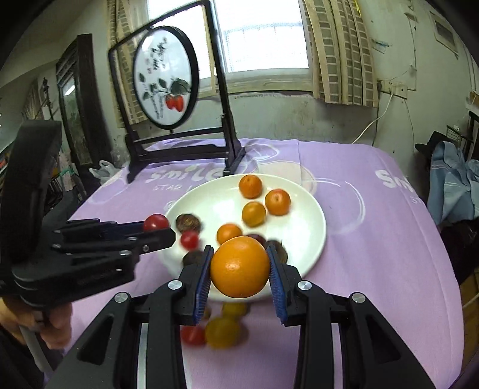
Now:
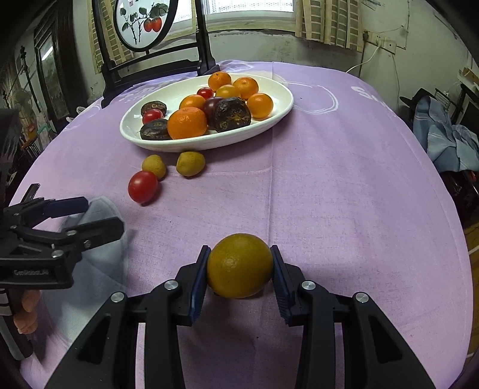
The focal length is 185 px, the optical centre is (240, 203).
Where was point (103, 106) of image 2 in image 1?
[129, 181]
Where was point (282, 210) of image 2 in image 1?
hidden
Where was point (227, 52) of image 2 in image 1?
[248, 115]
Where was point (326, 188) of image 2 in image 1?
hidden
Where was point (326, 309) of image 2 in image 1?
on the gripper
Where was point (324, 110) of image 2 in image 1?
[352, 225]
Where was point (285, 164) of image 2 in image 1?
hidden
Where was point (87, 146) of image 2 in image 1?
hidden
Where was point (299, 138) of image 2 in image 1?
[328, 272]
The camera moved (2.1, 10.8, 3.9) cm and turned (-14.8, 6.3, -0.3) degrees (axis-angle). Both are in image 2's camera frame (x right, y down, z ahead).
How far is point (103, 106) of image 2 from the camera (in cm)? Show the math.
In image 1: (129, 181)
Lens distortion: too large to triangulate
Depth ≈ 39.9 cm
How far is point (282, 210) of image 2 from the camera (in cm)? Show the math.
In image 1: hidden, so can't triangulate
Depth ≈ 14.6 cm
